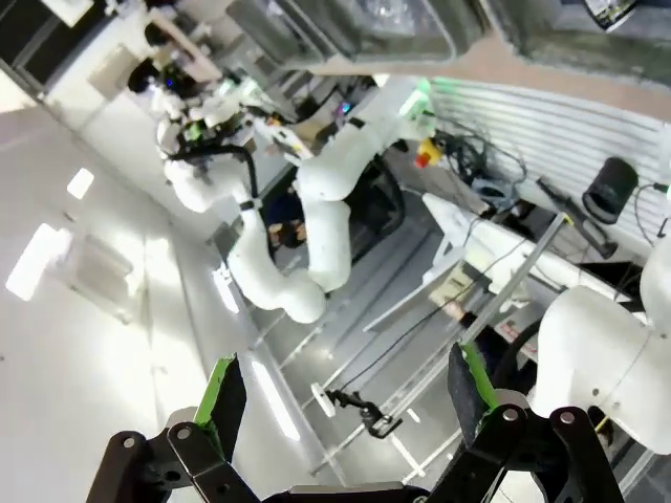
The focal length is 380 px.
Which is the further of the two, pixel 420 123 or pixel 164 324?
pixel 164 324

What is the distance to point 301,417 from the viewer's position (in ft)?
12.175

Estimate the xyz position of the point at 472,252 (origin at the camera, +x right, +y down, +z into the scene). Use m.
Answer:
(0.466, -0.032, 1.242)

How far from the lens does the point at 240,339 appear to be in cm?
418.6

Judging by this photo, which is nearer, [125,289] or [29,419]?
[29,419]

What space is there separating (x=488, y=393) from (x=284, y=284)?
0.910 m

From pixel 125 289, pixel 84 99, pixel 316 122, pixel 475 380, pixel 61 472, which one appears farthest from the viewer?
pixel 84 99

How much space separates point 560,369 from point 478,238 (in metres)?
0.821

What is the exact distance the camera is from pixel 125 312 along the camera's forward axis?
2.616m

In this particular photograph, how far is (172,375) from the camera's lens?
8.388ft

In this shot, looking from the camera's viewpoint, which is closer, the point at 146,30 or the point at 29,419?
the point at 29,419

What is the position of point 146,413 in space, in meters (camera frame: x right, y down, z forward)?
(-1.130, 0.915, 2.004)

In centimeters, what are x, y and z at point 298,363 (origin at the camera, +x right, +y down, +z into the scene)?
(-44.1, 125.4, 462.7)

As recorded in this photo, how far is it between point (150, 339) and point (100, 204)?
75.64 inches

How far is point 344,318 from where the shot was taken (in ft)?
15.350

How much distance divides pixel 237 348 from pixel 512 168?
11.548 ft

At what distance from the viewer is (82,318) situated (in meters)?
2.147

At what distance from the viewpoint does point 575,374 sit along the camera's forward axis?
1.144 ft

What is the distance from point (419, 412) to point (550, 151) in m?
3.273

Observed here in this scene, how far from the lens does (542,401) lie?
38.5 centimetres

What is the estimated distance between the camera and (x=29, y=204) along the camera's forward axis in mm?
2392

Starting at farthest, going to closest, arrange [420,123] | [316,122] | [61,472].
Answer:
[316,122] → [61,472] → [420,123]

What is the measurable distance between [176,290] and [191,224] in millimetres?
2517
